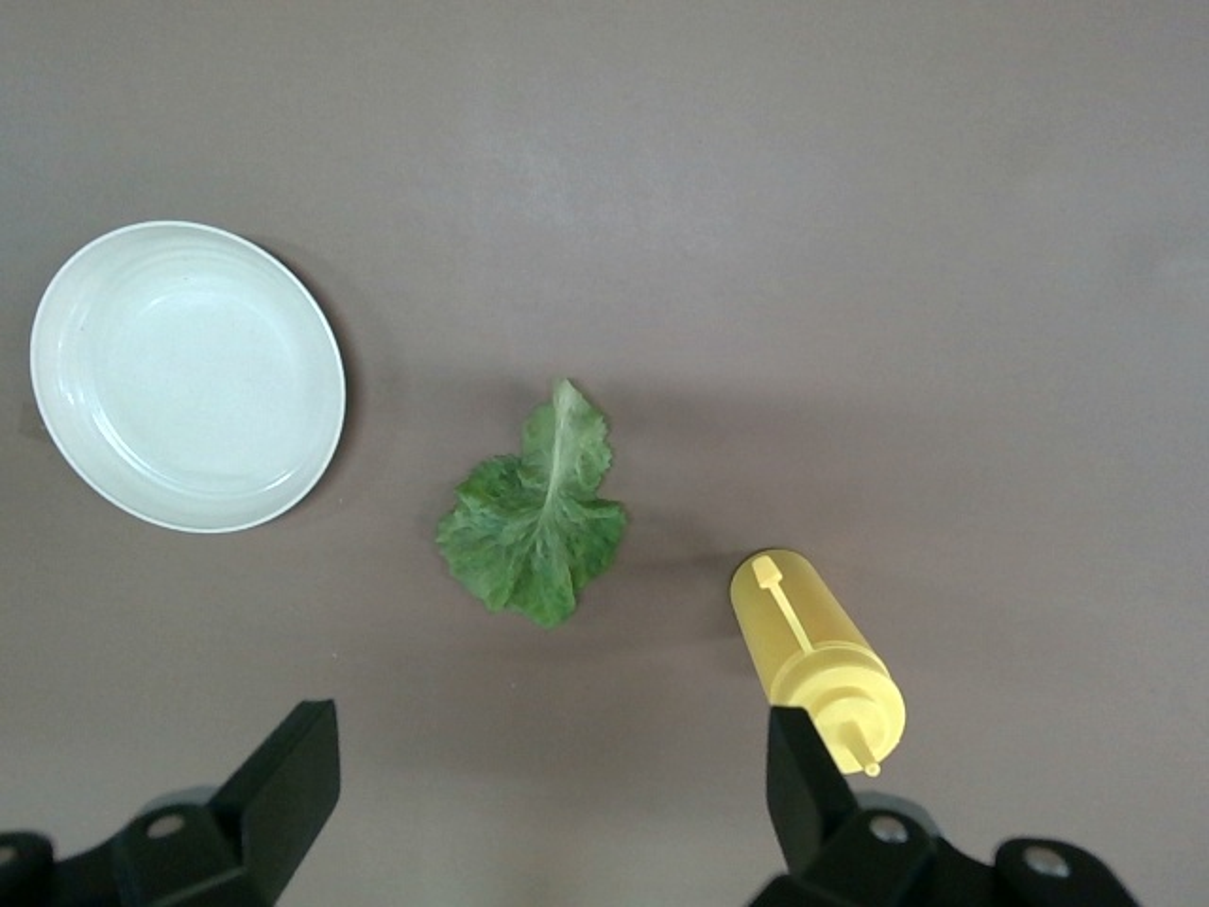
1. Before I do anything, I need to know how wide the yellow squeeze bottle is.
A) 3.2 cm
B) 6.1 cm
B)
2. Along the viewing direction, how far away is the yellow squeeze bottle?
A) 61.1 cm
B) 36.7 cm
B)
